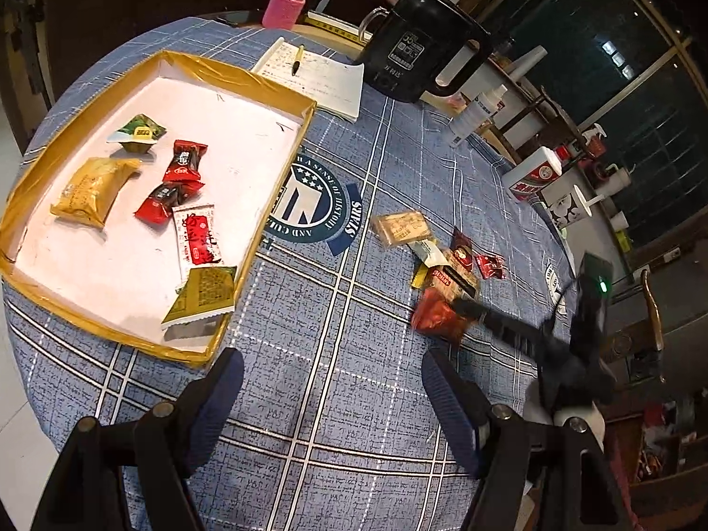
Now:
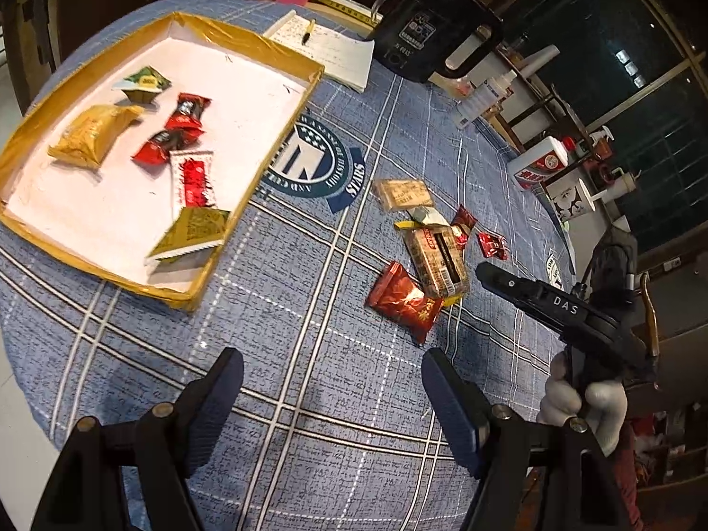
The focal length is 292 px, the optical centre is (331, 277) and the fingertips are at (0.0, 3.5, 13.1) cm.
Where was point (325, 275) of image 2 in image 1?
[330, 318]
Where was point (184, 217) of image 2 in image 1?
[194, 281]
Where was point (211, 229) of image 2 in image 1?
[222, 294]
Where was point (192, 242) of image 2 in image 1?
[204, 308]
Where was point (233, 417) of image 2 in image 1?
[253, 455]
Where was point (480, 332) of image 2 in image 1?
[481, 354]
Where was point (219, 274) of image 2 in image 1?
[231, 326]
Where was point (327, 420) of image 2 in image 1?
[339, 451]
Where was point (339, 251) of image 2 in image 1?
[342, 293]
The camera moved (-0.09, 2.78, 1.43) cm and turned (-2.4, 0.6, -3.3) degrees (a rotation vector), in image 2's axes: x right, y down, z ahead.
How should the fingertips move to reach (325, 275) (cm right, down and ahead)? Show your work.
Same point in image 1: (330, 318)
Lens distortion: small
Corrected for the turn = (330, 318) rotated by (2.4, -0.6, 3.3) degrees = (325, 305)
Shift in y = 305 − 275 = 30 px
Pixels from centre = 305 − 277 = 28 px
Depth = (focal length × move down − pixels from centre × move ahead) / shift = (292 × 2.78 − 28 × 1.43) / 30 = (811.76 − 40.04) / 30 = 771.72 / 30 = 25.7 cm
Right of the camera = (x − centre x) × depth / focal length = (325 − 331) × 25.7 / 292 = -0.5 cm
Down from the camera = (y − centre y) × depth / focal length = (275 − 277) × 25.7 / 292 = -0.2 cm
Offset = (right, down, depth) − fingertips = (-0.5, -0.2, 25.7) − (0.0, 3.5, 13.1) = (-0.5, -3.7, 12.6) cm
If I closed now, would that point be between the fingertips? no
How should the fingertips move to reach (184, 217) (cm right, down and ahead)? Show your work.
Same point in image 1: (194, 281)
Lens distortion: too large to triangulate
Depth by eye ≈ 16.6 cm
Right of the camera ≈ -9.4 cm
Down from the camera ≈ -3.8 cm
Offset = (right, down, depth) − fingertips = (-9.4, -3.8, 16.6) − (0.0, 3.5, 13.1) = (-9.4, -7.3, 3.5) cm
If I closed now, would that point be between the fingertips? no
